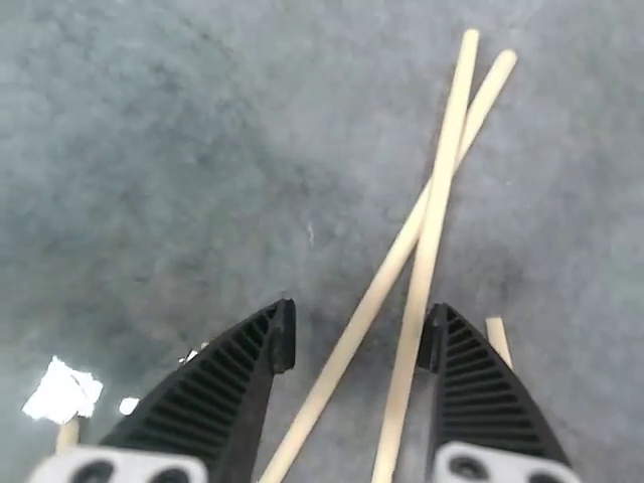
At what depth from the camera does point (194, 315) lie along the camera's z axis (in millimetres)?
136

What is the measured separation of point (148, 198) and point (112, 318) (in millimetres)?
38

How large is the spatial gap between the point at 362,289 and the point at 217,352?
47 mm

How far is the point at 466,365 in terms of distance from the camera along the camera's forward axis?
0.103 meters

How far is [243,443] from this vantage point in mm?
90

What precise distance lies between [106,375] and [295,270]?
6.6 centimetres

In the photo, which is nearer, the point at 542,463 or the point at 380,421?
the point at 542,463

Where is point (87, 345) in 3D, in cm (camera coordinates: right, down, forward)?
(-7.4, 3.1, 13.8)

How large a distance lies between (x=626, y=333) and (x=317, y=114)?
10.9 cm

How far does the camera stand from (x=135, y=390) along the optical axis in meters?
0.137

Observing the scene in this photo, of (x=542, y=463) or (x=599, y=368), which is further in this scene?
(x=599, y=368)

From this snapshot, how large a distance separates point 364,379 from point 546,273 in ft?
0.200

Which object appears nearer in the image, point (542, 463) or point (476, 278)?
point (542, 463)

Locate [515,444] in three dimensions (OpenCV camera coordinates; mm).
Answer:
(33, 36, 81)

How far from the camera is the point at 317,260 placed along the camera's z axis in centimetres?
13.4

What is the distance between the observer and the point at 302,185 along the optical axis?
0.441ft

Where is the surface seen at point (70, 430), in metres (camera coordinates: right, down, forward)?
(-0.076, 0.055, 0.133)

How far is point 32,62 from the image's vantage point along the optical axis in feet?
0.452

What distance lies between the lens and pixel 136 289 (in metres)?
0.137

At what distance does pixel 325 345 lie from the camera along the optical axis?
13.5 cm

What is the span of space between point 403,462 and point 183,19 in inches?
5.75
